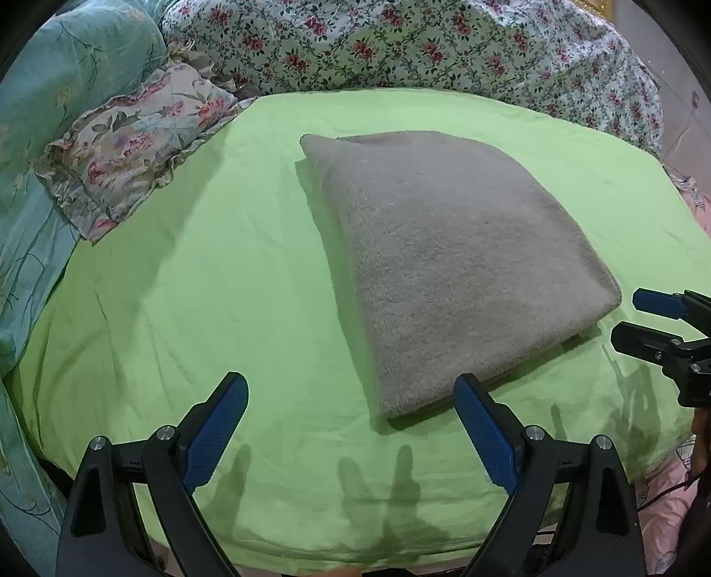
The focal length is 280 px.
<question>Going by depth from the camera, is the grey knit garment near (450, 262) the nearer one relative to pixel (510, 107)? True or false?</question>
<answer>true</answer>
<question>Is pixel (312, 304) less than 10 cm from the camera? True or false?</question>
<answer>false</answer>
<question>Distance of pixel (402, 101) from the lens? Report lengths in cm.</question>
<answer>44.0 cm</answer>
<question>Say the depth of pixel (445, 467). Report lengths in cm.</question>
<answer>14.5 cm</answer>
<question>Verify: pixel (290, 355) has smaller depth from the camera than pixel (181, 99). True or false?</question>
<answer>true</answer>
